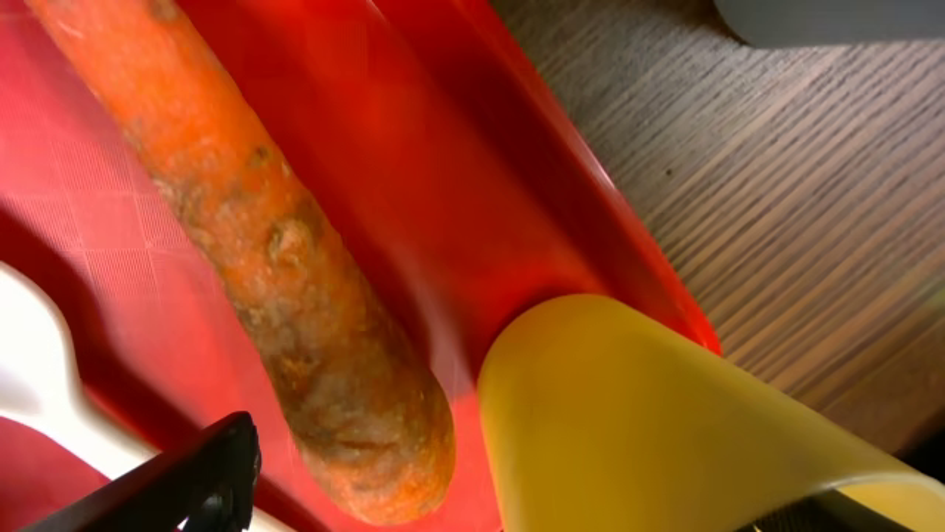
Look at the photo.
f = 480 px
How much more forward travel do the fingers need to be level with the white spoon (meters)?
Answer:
Looks like 0.010 m.
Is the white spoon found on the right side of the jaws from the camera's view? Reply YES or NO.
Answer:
NO.
